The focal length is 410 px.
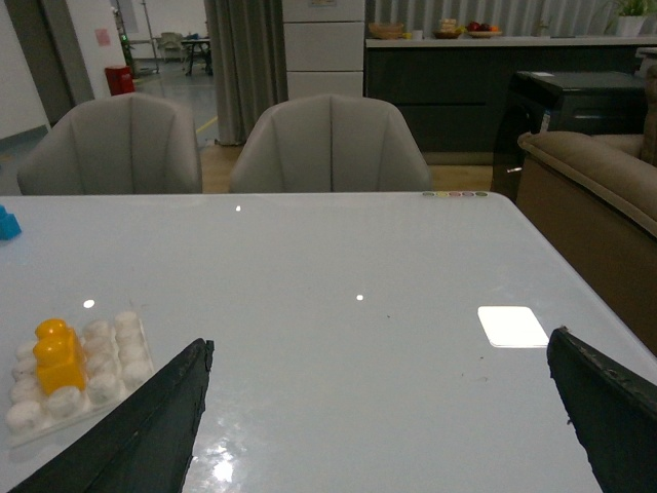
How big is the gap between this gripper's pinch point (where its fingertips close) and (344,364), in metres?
0.369

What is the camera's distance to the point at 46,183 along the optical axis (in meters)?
1.012

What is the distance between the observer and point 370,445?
36.9 centimetres

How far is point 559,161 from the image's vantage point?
1.417 meters

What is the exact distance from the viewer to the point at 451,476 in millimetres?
344

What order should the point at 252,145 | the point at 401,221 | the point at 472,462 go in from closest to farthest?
the point at 472,462, the point at 401,221, the point at 252,145

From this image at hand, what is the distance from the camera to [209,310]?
544 millimetres

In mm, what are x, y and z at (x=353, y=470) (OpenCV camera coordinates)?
(21, 188, 349)

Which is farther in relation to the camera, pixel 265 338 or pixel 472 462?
pixel 265 338

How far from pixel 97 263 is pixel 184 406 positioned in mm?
661

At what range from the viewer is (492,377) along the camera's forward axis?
1.430ft

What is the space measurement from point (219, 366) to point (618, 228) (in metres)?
1.168

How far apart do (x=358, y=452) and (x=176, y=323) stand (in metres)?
0.286

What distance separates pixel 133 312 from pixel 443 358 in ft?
1.228

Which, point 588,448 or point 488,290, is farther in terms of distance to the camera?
point 488,290

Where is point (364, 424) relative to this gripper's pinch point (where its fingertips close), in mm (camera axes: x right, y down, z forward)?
(26, 142, 288)

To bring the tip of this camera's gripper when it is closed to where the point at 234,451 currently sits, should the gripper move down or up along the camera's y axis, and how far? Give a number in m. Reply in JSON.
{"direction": "down", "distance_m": 0.156}

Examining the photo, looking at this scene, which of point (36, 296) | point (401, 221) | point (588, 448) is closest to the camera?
point (588, 448)

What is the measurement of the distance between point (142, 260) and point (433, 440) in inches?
20.28

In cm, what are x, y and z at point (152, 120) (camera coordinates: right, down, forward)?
(-44.4, -32.9, 102.0)

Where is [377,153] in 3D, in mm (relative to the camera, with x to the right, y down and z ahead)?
(118, -241, 1006)

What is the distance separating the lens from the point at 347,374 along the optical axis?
1.452ft

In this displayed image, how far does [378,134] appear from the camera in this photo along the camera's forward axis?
1005mm

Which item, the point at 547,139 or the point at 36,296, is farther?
the point at 547,139

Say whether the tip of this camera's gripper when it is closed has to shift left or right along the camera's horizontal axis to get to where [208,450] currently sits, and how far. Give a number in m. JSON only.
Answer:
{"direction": "left", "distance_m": 0.116}

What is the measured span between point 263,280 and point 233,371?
0.593 feet

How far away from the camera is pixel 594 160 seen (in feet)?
4.188
